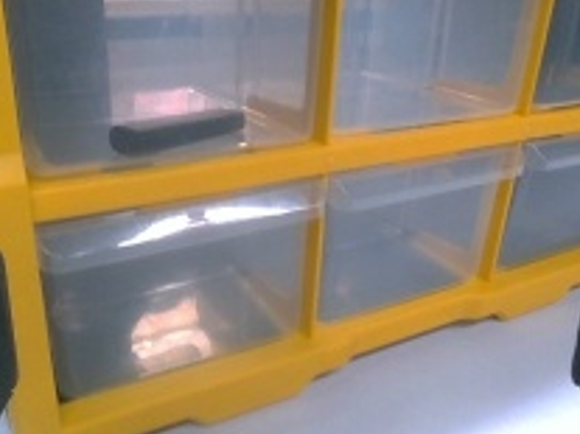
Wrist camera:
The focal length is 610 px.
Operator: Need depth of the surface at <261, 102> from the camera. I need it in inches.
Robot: 9.1 inches
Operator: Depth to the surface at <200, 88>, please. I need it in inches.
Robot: 8.5 inches
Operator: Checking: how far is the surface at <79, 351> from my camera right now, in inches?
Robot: 9.1 inches
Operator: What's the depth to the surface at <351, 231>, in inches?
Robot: 11.2 inches
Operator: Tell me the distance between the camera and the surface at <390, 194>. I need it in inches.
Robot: 10.6 inches
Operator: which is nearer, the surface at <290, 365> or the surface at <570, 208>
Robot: The surface at <290, 365>
